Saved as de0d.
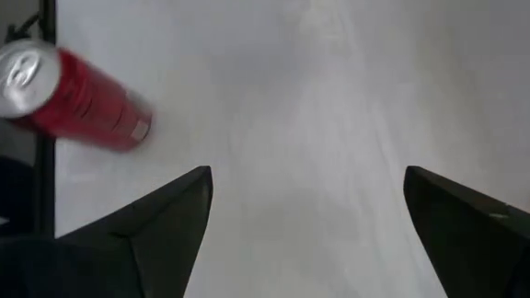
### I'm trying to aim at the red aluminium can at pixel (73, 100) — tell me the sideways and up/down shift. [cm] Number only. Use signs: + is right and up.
[-15.7, 0.4]

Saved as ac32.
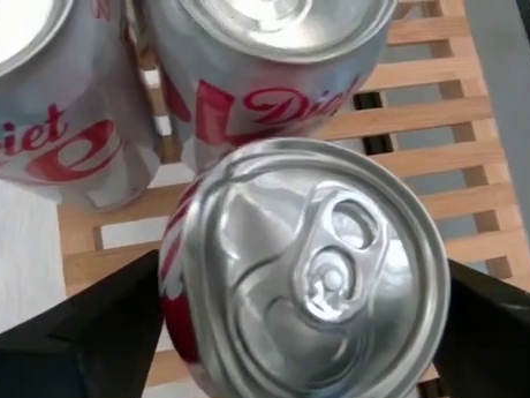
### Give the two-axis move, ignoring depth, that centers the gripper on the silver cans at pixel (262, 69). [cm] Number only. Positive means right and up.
[-0.8, 5.5]

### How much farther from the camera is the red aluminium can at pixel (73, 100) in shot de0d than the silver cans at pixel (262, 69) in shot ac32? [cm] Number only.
12.6

